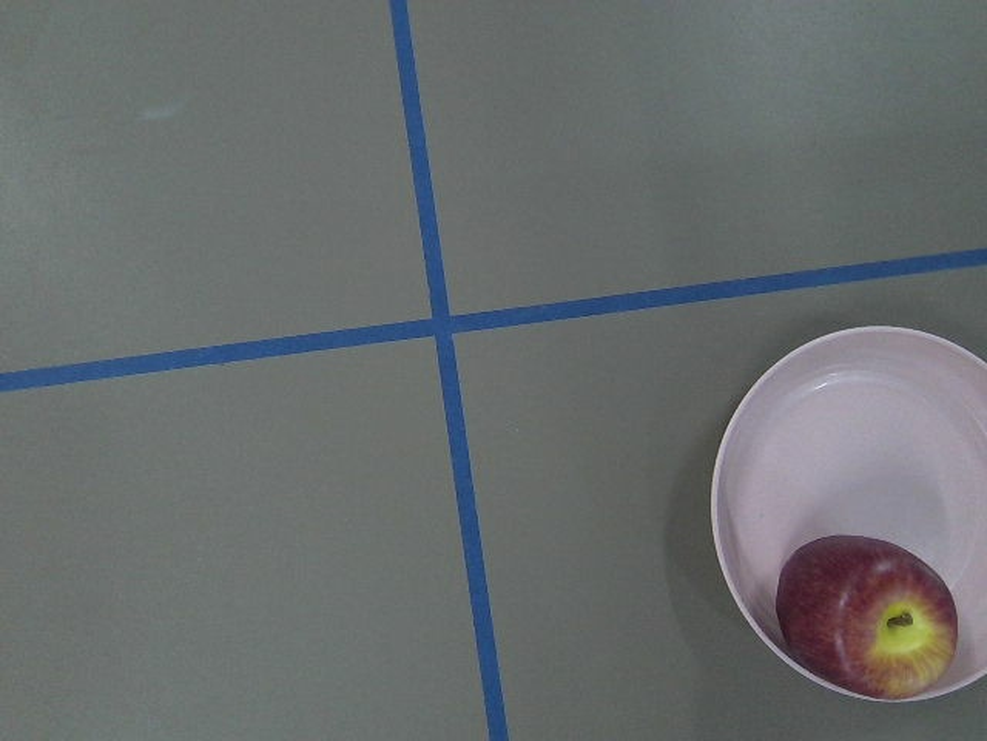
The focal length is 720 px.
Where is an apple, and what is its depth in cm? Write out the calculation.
Position in the image: (865, 610)
Opposite edges: (854, 691), (879, 540)
Apparent size = √((879 - 854)² + (691 - 540)²) = 153 px
Physical size ≈ 7.2 cm
Distance from the camera = focal length · physical size / apparent size = 720 · 7.2 / 153 = 33.9 cm
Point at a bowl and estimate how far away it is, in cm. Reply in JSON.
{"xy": [858, 439], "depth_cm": 41.0}
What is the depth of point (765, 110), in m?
0.433
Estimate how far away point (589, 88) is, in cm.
42.7
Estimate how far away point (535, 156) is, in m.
0.420
